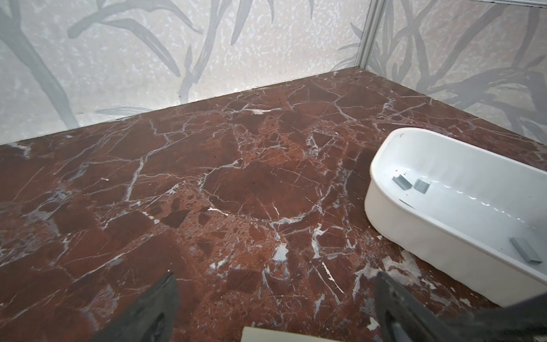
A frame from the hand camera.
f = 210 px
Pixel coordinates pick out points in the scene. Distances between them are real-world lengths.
How far does the spot at (467,272) sit from the spot at (400,57)?
=> approx. 64.0 cm
what is the distance from camera to the spot at (400,57) minus the distance to the spot at (371,189)
=> approx. 39.3 cm
Of the spot at (163,234) and the spot at (282,162), which is a longer way from the camera?
=> the spot at (282,162)
Estimate depth: the spot at (337,27).
=> approx. 61.2 cm
I want to know how far the spot at (479,309) is from the camera.
=> approx. 19.7 cm
What distance is the spot at (467,272) from the camera at?
=> approx. 19.2 cm
